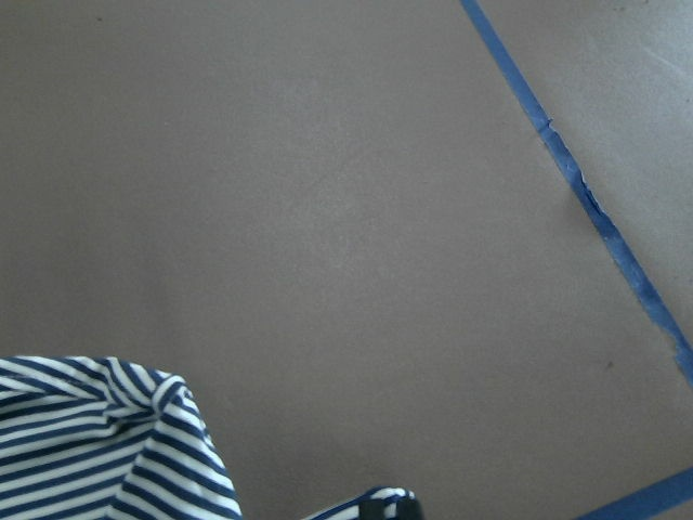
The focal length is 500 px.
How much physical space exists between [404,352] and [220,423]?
0.081 meters

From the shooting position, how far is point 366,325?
22.1 cm

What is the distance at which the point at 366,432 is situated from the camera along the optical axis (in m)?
0.202

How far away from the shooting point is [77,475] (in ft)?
0.618

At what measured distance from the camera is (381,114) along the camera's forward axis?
271 mm

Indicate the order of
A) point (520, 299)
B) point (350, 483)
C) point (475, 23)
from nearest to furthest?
point (350, 483) → point (520, 299) → point (475, 23)

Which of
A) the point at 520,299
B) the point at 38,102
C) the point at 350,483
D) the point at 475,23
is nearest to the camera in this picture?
the point at 350,483

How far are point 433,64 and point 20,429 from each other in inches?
10.52

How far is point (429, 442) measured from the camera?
0.202 meters

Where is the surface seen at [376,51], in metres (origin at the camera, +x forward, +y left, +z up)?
(0.290, -0.016, 0.120)

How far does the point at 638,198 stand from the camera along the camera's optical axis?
25.4 cm

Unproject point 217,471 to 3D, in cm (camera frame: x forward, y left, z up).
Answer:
(17.1, 4.5, -7.3)

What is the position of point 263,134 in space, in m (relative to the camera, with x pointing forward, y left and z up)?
(0.262, 0.044, 0.065)

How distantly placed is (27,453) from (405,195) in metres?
0.194

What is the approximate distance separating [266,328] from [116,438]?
0.072m

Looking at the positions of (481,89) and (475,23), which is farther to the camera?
(475,23)

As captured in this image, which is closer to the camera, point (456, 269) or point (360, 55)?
point (456, 269)

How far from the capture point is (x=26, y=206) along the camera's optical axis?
238 mm

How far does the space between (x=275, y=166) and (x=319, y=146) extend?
0.026 meters

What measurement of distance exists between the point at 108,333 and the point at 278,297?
74 millimetres

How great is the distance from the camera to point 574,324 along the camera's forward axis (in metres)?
0.225

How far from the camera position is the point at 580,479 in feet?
0.651

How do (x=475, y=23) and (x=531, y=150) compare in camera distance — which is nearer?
(x=531, y=150)
